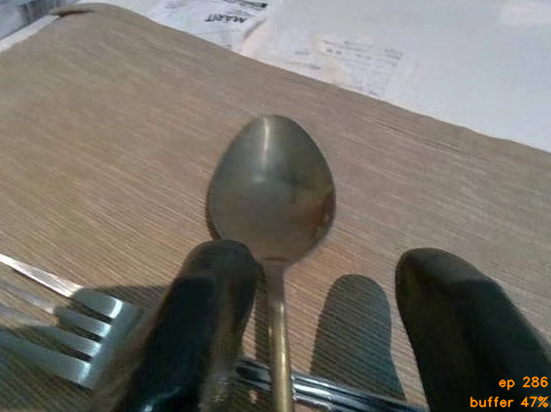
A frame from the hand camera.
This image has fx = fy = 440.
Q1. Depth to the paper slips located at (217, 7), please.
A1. Roughly 24.8 cm.

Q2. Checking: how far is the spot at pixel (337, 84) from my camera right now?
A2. About 19.8 cm.

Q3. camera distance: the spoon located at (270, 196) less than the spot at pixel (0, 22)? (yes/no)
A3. Yes

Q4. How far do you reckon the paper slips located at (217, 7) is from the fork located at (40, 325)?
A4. 19.0 cm or so.

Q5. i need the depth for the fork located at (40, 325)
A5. About 13.5 cm.

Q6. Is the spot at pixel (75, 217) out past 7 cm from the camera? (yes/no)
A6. Yes

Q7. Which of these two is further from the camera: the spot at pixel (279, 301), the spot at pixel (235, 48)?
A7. I think the spot at pixel (235, 48).

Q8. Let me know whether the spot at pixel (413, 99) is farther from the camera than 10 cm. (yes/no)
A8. Yes

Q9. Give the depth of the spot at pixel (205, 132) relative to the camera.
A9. About 18.2 cm.

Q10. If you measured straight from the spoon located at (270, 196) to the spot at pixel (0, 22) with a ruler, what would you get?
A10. That's roughly 19.7 cm.

